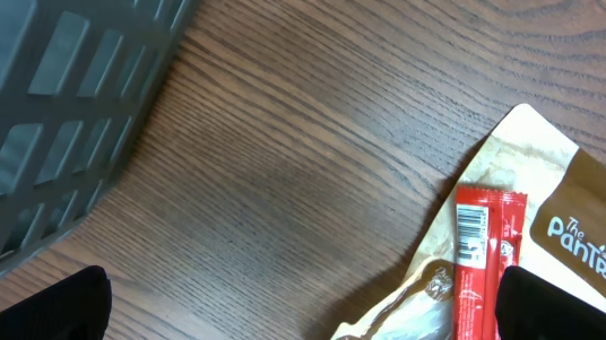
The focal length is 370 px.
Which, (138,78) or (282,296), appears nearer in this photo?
(138,78)

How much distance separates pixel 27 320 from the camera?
67 mm

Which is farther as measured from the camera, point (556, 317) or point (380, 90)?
point (380, 90)

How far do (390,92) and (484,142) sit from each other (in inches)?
2.48

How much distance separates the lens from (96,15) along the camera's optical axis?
12.2 centimetres

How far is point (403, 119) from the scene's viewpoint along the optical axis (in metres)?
0.219

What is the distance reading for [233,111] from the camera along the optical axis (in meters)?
0.225

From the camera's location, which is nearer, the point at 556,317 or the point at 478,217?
the point at 556,317

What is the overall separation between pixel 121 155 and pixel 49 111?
0.100m

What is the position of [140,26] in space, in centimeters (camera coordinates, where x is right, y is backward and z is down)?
(-7.2, -15.9, -6.4)

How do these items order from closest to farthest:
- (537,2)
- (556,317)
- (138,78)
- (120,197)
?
1. (556,317)
2. (138,78)
3. (537,2)
4. (120,197)

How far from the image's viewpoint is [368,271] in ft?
0.761

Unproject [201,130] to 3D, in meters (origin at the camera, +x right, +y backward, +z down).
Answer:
(-0.063, -0.227, -0.025)

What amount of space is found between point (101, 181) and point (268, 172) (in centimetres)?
9.7

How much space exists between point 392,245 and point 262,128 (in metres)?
0.108

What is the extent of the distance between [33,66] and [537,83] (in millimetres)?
241

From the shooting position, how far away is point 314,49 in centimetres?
21.7

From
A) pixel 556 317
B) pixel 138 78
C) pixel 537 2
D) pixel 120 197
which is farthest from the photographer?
pixel 120 197

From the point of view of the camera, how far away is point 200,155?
23.0 centimetres

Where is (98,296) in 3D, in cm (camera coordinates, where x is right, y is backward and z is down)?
(-5.0, -9.0, 3.1)

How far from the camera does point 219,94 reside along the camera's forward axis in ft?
0.734

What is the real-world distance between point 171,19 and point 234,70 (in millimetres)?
46

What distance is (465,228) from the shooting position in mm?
199
